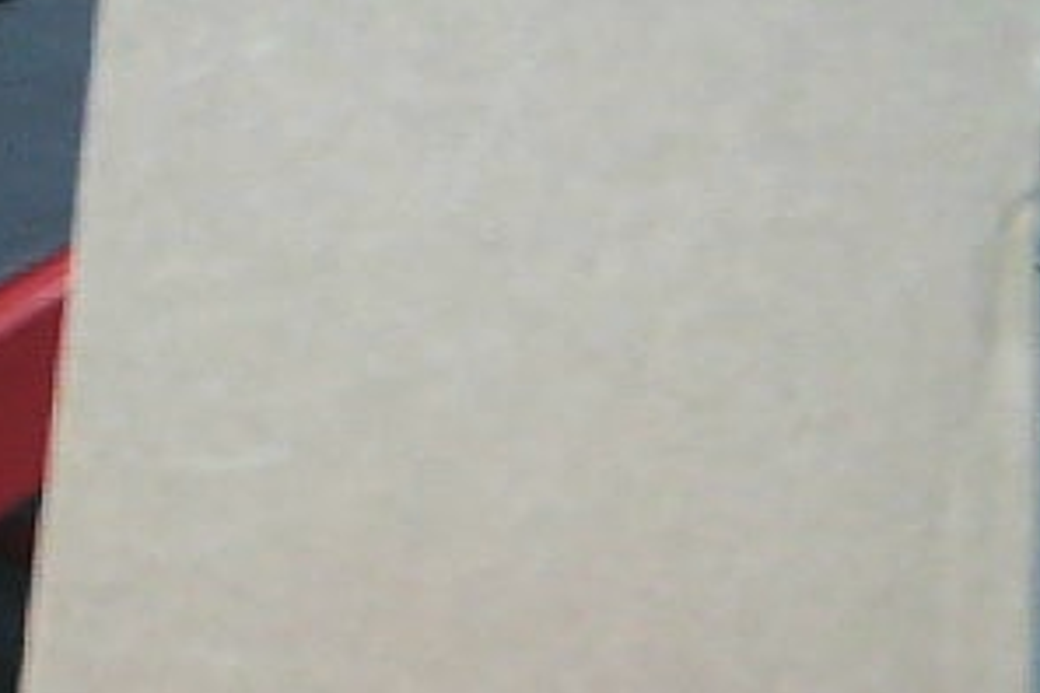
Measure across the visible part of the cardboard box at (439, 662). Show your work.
True span ≈ 4.9 cm
Edges: (31, 648), (1028, 683)
Span in pixels = √((1028 − 31)² + (683 − 648)²) = 998 px
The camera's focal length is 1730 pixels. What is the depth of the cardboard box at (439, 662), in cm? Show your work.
Distance = focal length × true span / span in pixels = 1730 × 4.9 / 998 = 8.5 cm
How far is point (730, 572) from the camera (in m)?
0.084
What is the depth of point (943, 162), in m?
0.087
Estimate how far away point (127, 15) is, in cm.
9.2
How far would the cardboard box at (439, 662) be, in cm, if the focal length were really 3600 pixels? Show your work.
Distance = focal length × true span / span in pixels = 3600 × 4.9 / 998 = 17.7 cm
